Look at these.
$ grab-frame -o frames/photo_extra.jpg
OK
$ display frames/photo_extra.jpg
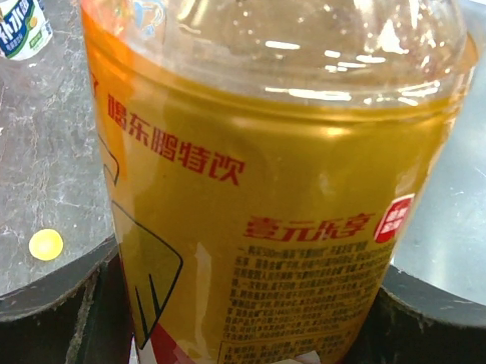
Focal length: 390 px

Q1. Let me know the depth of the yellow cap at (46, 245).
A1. Somewhere near 40.0 cm.

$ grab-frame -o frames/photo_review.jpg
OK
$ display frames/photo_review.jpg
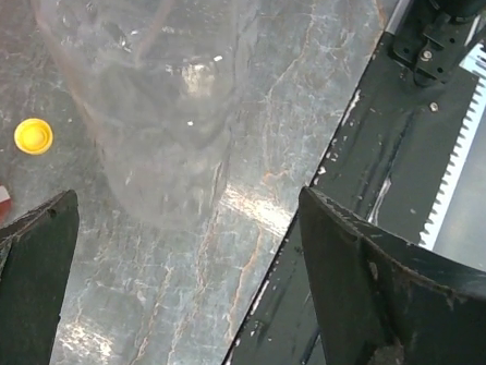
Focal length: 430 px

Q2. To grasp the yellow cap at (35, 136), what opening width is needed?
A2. 3.2 cm

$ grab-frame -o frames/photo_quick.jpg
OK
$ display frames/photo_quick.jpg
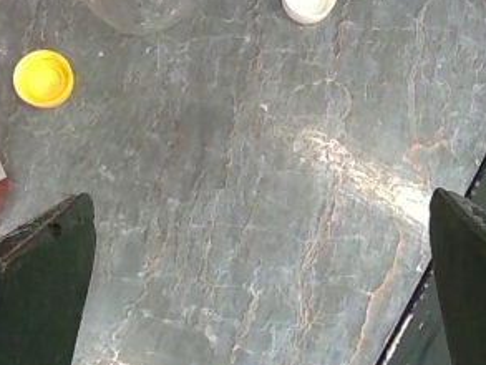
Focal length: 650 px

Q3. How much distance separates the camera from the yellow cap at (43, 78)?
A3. The yellow cap at (43, 78) sits about 35.1 cm away.

